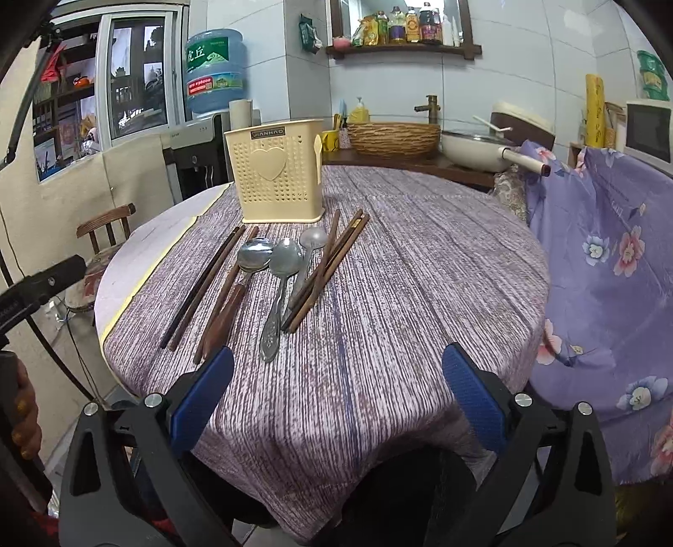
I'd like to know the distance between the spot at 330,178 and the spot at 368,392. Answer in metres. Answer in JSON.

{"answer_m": 0.572}

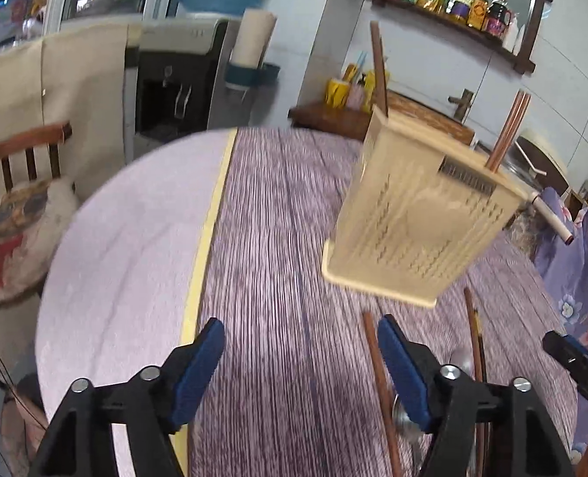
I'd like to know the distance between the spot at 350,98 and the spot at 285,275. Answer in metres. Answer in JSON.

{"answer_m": 0.958}

